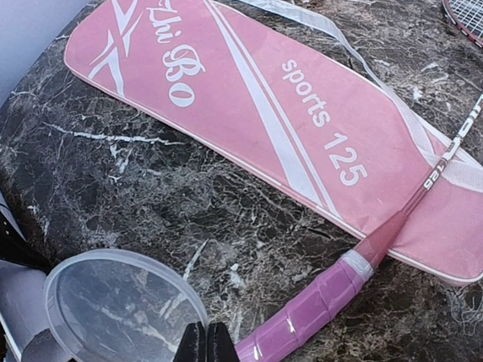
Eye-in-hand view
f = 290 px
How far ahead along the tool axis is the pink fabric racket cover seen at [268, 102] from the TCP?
7.2in
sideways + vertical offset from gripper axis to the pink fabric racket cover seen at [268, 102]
right: 2.1in, then up: 2.0in
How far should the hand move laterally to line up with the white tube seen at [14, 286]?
left: 6.5in
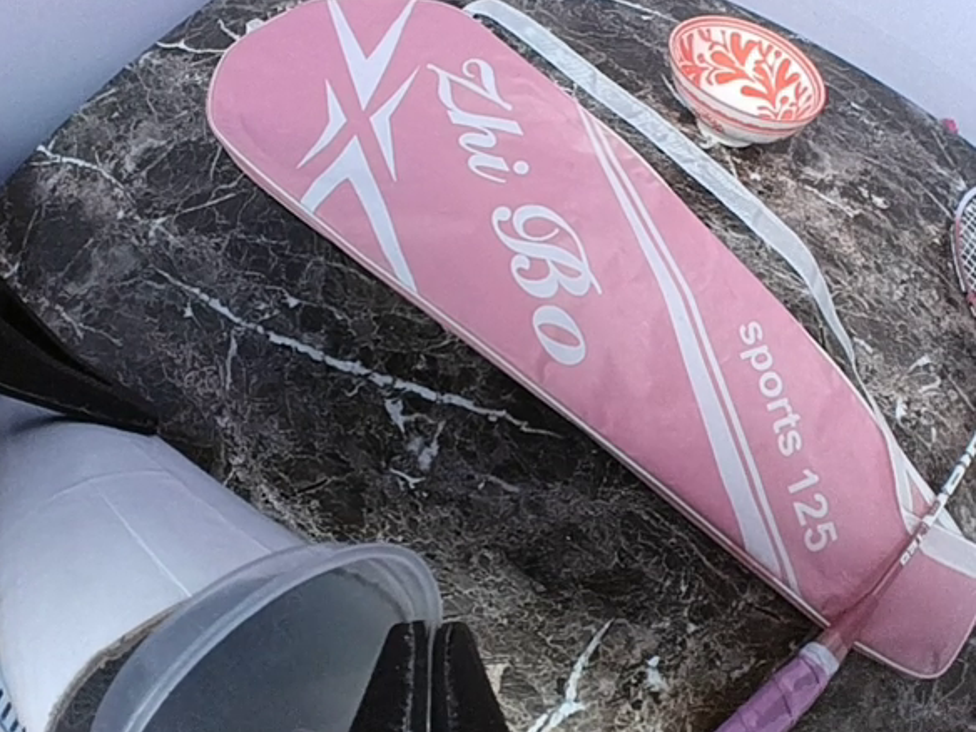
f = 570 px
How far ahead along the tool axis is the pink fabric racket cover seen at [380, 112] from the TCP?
14.3in
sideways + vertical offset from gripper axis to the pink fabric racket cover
left: 1.4in, then up: 3.1in
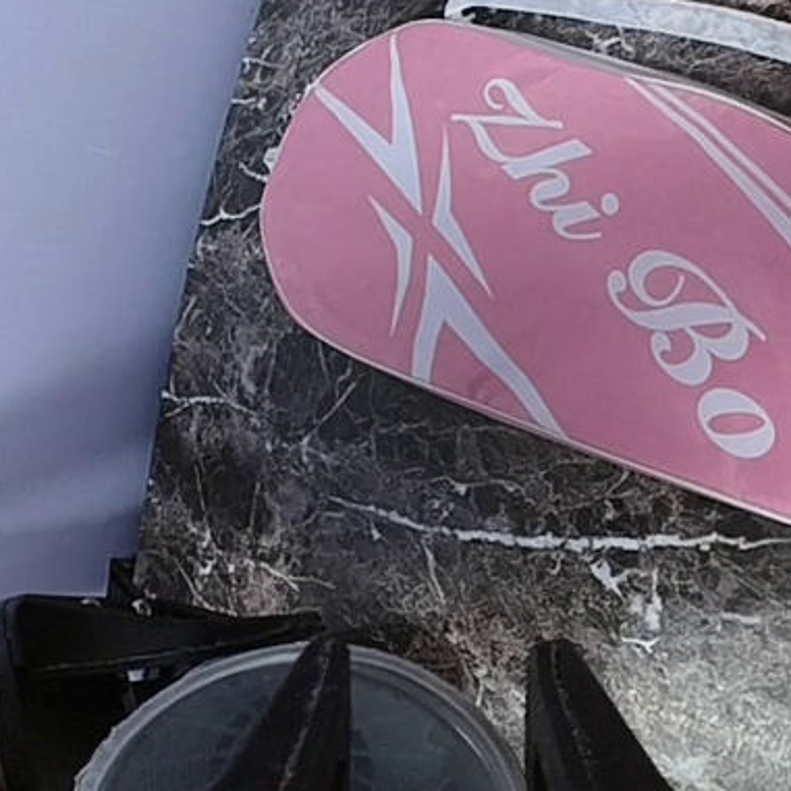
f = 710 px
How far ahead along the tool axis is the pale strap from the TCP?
10.9in
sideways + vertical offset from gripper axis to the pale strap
right: 5.2in, then up: 3.1in
